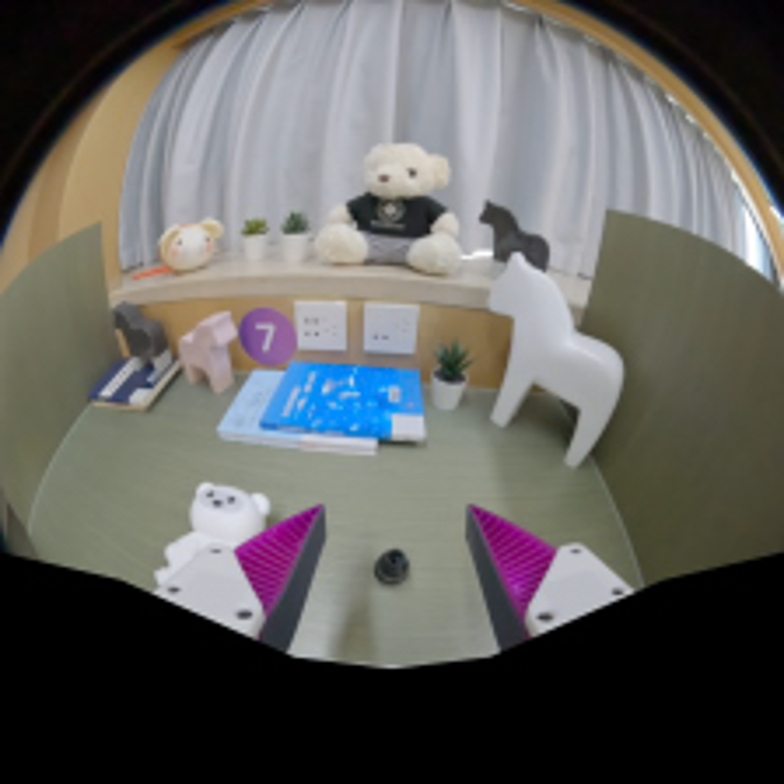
1. Report the point-to-point distance between the teddy bear @ column 397, row 222 and the blue book @ column 386, row 404. Use cm.
30.7
2. What's your best estimate of how long the blue book @ column 386, row 404 is? Use cm.
23.0
